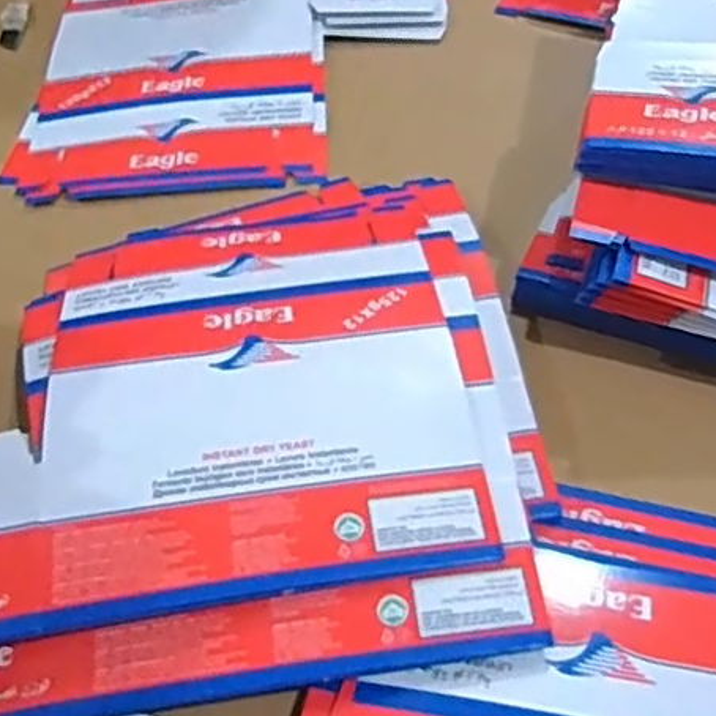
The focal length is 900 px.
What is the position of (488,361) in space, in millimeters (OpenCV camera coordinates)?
(78, 2, 535)

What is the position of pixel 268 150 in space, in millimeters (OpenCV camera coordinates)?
(-70, -164, 714)

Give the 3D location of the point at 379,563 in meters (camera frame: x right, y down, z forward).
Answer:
(0.011, 0.105, 0.457)

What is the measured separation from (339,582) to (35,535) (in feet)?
0.518

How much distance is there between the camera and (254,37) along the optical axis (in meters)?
0.790

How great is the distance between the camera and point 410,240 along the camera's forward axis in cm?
61.3

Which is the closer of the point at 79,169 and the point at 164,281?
the point at 164,281

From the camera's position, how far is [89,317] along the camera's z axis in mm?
568

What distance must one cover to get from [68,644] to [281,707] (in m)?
0.112

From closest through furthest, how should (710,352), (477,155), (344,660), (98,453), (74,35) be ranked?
(344,660) < (98,453) < (710,352) < (477,155) < (74,35)

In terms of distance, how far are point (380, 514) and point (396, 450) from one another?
0.040 m

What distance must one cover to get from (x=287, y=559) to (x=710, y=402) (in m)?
0.282

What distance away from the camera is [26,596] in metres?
0.450

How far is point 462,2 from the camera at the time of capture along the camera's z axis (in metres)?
0.812

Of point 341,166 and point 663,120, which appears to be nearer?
point 663,120

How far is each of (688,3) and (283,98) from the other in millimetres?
316

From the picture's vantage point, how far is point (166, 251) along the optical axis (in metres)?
0.620

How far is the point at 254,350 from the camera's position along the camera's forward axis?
53.4 centimetres

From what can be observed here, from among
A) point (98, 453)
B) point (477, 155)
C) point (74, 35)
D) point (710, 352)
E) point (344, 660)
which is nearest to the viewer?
point (344, 660)

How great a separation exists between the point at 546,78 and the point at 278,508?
0.456 m

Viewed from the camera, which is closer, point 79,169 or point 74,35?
point 79,169

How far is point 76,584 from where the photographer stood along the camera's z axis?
45.1 centimetres

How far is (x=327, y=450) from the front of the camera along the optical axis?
0.491m
